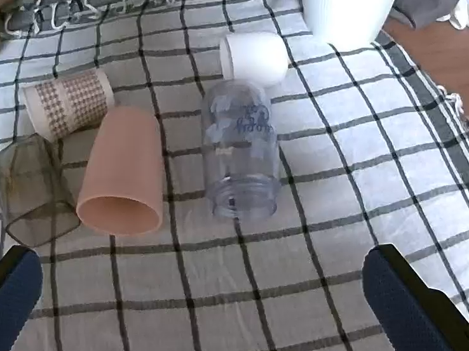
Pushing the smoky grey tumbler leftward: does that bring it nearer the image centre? no
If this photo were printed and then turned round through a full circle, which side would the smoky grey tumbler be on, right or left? left
